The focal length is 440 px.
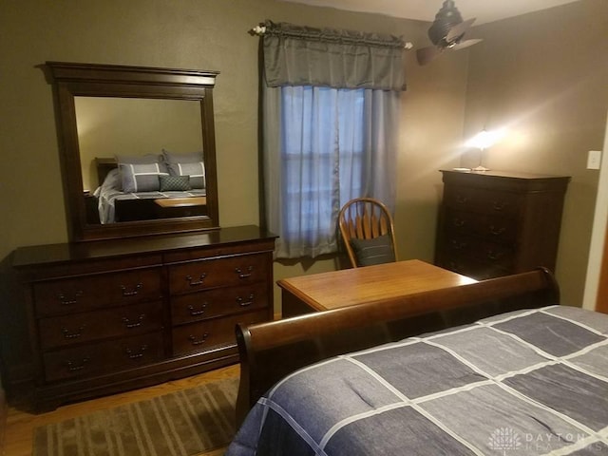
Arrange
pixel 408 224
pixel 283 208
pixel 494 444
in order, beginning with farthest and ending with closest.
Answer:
pixel 408 224, pixel 283 208, pixel 494 444

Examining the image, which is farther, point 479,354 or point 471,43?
point 471,43

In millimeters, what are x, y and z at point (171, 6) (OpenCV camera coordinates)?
(-815, -1364, 2686)

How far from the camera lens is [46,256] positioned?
2.31 metres

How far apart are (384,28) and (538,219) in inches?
72.3

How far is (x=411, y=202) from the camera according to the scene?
12.7 ft

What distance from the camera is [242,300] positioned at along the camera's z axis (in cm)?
275

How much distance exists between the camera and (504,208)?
3.11m

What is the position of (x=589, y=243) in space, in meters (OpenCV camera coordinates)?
(1.98, 0.11, 3.02)

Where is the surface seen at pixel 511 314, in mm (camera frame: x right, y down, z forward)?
(843, 353, 1772)

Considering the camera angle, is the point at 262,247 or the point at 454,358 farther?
the point at 262,247

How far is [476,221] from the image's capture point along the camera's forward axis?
3.38m

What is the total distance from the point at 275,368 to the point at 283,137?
1.94m

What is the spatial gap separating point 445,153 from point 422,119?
1.33 ft

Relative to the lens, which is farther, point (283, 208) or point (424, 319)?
point (283, 208)

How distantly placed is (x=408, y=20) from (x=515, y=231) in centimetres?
184

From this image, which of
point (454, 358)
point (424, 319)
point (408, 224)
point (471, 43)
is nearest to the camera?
point (454, 358)

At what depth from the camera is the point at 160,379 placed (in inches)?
101

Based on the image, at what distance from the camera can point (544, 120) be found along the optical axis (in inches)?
127

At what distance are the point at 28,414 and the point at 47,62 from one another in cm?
190

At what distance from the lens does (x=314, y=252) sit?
132 inches

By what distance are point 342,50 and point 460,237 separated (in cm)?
173

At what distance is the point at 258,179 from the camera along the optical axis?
3.15 m
